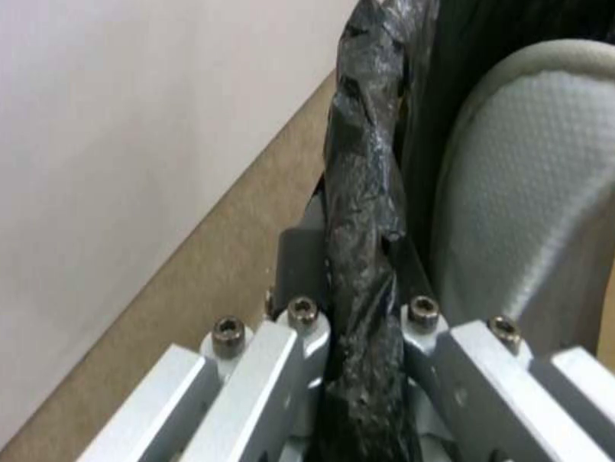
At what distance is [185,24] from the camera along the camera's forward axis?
1.233 feet

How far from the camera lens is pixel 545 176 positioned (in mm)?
146

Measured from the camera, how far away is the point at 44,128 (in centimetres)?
29.4

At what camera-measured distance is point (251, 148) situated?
0.641m

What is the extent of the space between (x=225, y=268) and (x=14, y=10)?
378mm

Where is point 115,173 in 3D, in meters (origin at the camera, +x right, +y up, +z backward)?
(-0.202, 0.046, -0.388)

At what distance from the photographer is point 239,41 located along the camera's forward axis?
47.3cm

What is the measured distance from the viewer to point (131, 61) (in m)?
0.338

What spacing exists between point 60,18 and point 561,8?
306mm

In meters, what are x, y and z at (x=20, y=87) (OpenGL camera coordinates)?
(-0.206, 0.077, -0.262)

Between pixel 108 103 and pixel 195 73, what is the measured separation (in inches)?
4.49

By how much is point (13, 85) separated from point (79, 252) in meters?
0.169

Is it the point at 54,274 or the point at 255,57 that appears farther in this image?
the point at 255,57

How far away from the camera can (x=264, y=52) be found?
541mm

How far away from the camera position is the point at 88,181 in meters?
0.361

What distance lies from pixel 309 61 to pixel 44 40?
502 mm

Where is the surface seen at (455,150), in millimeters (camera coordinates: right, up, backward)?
(70, 29, -177)

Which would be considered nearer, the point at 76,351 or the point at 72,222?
the point at 72,222

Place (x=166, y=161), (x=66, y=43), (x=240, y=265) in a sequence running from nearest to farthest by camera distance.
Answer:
(x=66, y=43), (x=166, y=161), (x=240, y=265)

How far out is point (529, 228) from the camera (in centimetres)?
15.1

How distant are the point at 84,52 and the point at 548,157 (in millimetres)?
321

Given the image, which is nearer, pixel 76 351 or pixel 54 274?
pixel 54 274

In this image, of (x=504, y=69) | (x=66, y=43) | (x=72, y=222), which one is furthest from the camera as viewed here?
(x=72, y=222)
